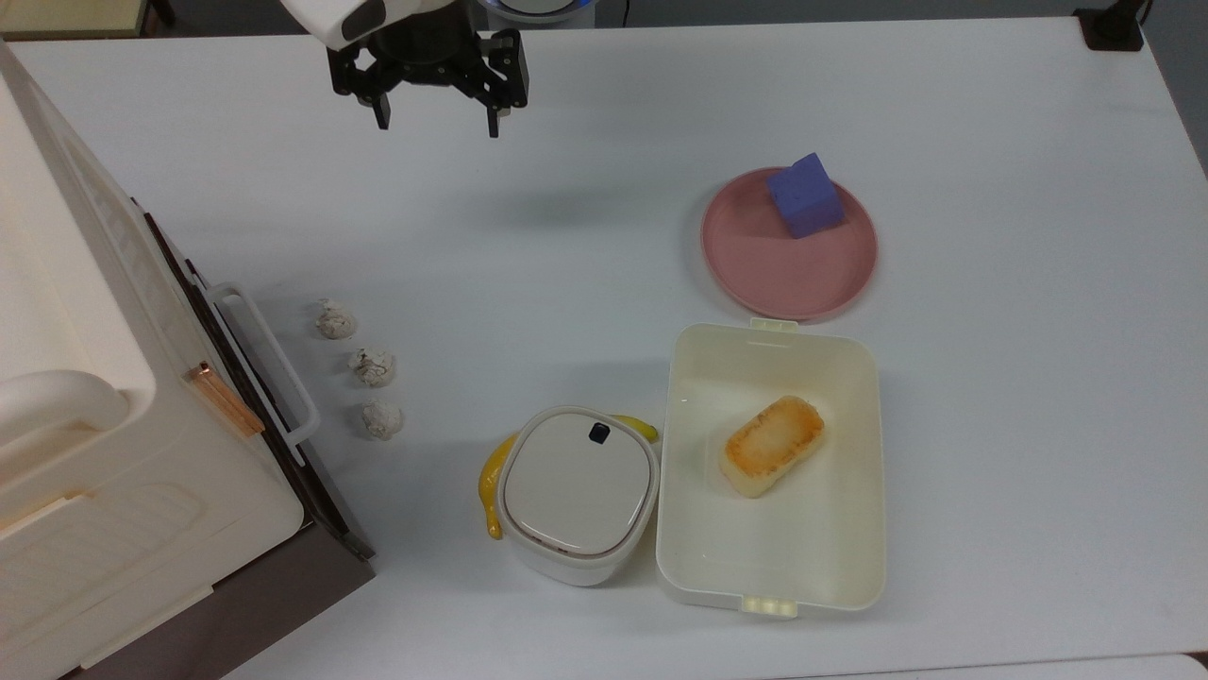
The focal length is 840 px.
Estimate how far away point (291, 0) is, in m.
0.520
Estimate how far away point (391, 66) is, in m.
0.639
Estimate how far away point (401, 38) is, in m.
0.581
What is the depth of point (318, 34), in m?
0.520
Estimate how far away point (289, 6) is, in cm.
52.3
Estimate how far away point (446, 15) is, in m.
0.577
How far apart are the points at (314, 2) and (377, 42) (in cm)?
8.2
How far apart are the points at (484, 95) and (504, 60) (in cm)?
4.6
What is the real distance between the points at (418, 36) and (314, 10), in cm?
8.1
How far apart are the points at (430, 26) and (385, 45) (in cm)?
4.0
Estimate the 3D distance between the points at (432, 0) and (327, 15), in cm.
7.1
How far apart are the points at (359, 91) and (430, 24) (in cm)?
13.3
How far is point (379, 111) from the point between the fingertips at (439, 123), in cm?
5.1
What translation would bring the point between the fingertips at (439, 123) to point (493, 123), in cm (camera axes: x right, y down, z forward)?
4.9, 0.5, -2.0
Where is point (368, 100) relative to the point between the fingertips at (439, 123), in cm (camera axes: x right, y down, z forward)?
-5.2, -1.0, -3.3
